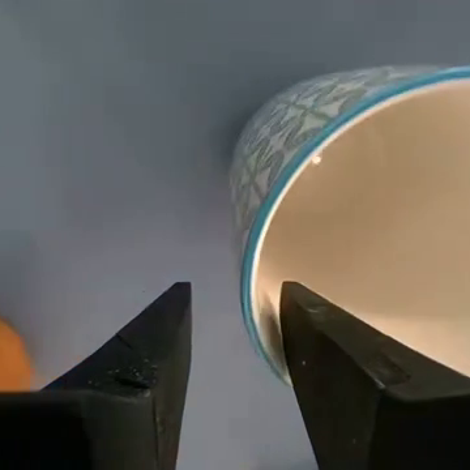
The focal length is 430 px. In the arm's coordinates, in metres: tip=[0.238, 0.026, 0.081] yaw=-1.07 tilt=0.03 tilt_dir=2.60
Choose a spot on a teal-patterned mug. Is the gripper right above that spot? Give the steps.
Teal-patterned mug: pixel (417, 223)
Where the gripper would land: (248, 308)
Gap right in the picture ≈ 0.055 m
Gap up in the picture ≈ 0.011 m
Picture right, in the arm's axes = (cos(yaw), sin(yaw)) = (cos(-1.07), sin(-1.07)) = (0.480, -0.877)
Picture up, in the arm's axes = (-sin(yaw), cos(yaw)) = (0.877, 0.480)
Move = gap right * picture right + gap up * picture up = 0.055 * (0.480, -0.877) + 0.011 * (0.877, 0.480) = (0.036, -0.043) m
Target = tip + move = (0.238, 0.026) + (0.036, -0.043) = (0.274, -0.017) m
Length of the move = sqrt(0.036^2 + (-0.043)^2) = 0.056 m
Lined up (within 0.02 m)? 0.056 >= 0.02, so no
